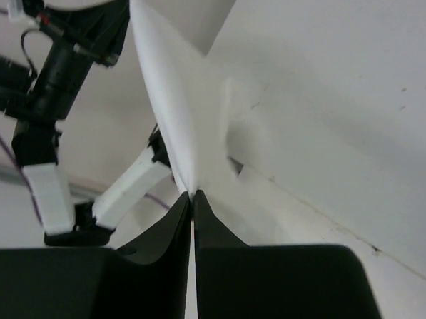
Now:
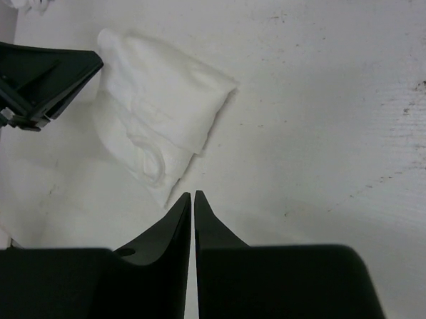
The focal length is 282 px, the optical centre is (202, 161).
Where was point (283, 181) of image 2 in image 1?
out of view
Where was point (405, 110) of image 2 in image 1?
out of view
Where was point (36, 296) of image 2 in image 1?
on the gripper
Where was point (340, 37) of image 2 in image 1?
out of view
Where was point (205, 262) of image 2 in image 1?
on the gripper
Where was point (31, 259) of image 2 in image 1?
on the gripper
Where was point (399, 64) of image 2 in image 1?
out of view
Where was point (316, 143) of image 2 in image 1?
out of view
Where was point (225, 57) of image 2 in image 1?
out of view
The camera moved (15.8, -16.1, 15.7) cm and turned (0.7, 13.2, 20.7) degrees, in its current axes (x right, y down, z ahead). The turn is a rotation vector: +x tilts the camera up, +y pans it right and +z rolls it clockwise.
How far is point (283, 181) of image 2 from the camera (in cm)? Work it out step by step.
In image 1: out of view, so can't triangulate
Estimated depth ≈ 20.5 cm
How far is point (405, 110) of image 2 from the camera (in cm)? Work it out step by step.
In image 1: out of view, so can't triangulate
Estimated depth ≈ 16.3 cm
